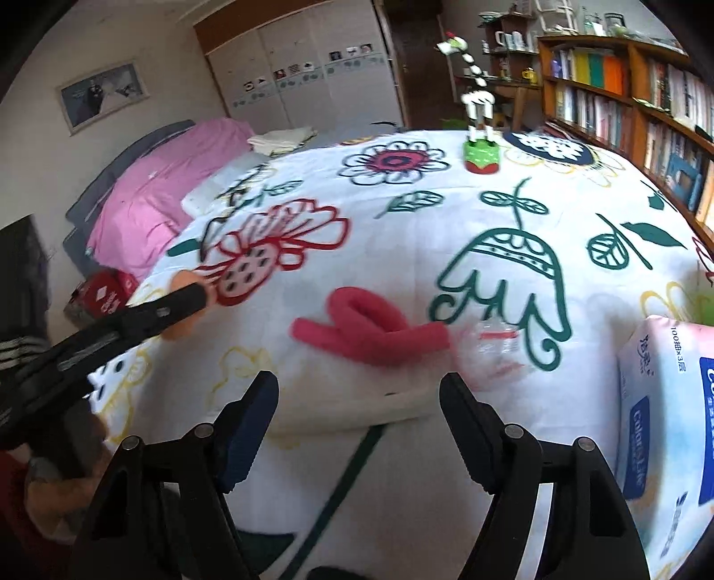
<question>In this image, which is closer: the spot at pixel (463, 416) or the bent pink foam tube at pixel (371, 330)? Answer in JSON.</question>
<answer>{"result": "spot at pixel (463, 416)"}</answer>
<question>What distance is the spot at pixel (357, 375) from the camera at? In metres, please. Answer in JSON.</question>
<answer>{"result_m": 0.152}</answer>
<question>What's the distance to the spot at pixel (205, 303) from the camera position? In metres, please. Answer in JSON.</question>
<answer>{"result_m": 0.163}</answer>
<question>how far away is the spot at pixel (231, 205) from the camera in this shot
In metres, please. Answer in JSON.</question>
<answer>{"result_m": 0.377}</answer>
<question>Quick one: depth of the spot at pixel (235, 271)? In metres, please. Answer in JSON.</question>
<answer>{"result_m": 0.252}</answer>
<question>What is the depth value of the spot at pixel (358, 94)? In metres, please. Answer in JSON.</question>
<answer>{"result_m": 2.648}</answer>
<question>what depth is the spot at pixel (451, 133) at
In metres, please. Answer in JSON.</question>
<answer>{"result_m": 0.365}</answer>
